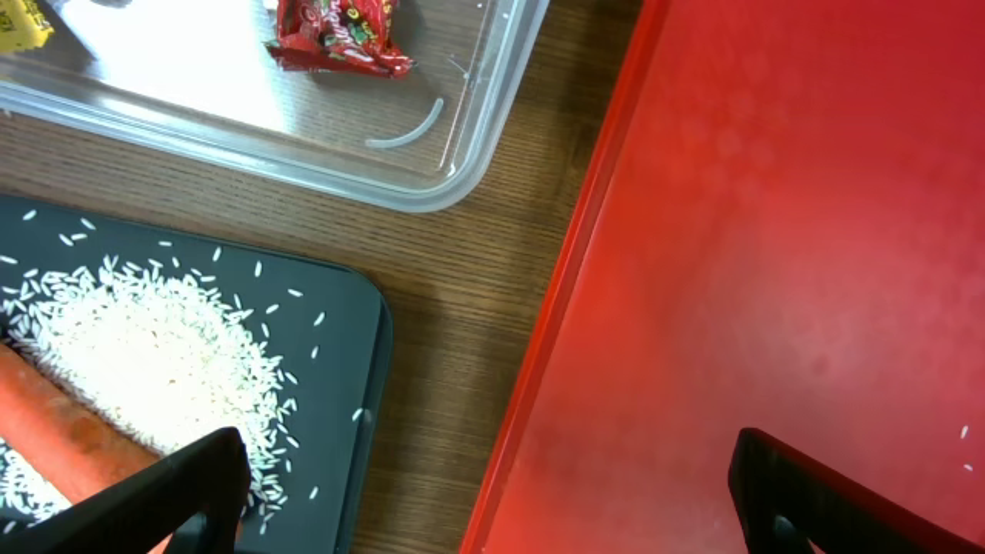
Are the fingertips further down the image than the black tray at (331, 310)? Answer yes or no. Yes.
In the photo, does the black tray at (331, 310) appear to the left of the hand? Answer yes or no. Yes.
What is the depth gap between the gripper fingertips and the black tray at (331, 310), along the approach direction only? 126 mm.
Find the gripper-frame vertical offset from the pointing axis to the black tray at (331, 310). 41 mm down.
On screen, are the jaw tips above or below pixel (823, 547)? Above.
